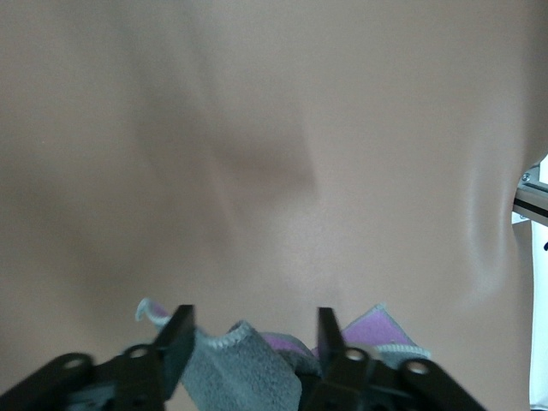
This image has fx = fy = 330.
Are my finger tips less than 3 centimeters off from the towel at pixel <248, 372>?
Yes
